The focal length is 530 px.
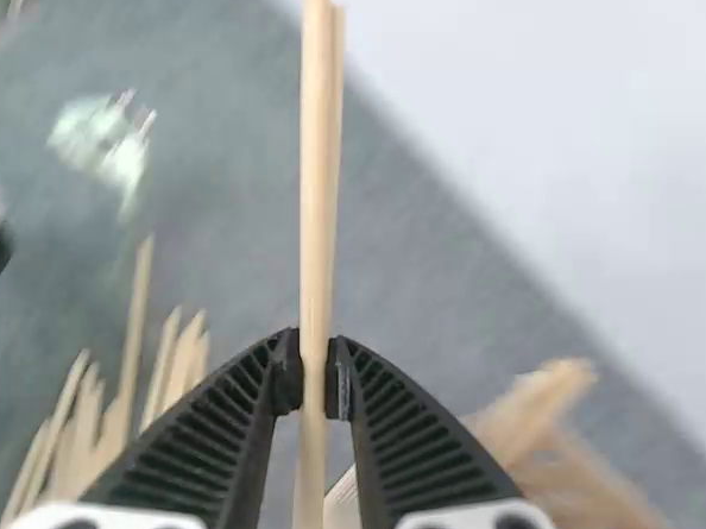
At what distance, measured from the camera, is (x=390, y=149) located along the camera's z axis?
0.48m

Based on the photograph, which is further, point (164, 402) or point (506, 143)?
point (506, 143)

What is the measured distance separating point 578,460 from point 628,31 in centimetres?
25.1

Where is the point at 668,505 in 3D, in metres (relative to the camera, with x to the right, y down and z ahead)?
(0.251, 0.192, 0.427)

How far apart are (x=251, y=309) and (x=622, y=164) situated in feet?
0.90

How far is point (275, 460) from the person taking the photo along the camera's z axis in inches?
13.40

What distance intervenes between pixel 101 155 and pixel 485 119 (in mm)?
286

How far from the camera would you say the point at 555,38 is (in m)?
0.35

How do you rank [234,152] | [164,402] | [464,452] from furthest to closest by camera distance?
[234,152], [164,402], [464,452]

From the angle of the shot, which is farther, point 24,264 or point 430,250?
point 430,250

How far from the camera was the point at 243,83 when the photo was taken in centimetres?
45.6

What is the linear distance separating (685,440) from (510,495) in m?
0.48

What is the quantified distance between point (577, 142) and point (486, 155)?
0.240ft

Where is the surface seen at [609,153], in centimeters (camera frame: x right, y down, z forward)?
(17.6, -7.6, 36.9)

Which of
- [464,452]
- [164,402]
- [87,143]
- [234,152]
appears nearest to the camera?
[464,452]

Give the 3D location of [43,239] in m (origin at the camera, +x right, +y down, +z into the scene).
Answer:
(-0.199, -0.016, 0.347)

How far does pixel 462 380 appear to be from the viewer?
410 mm

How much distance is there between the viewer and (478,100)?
1.346 feet

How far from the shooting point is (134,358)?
1.102ft

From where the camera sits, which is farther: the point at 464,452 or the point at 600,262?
the point at 600,262

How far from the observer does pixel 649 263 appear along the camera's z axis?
0.40 m

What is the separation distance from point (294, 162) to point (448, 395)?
0.22 metres

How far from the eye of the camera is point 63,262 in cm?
34.6
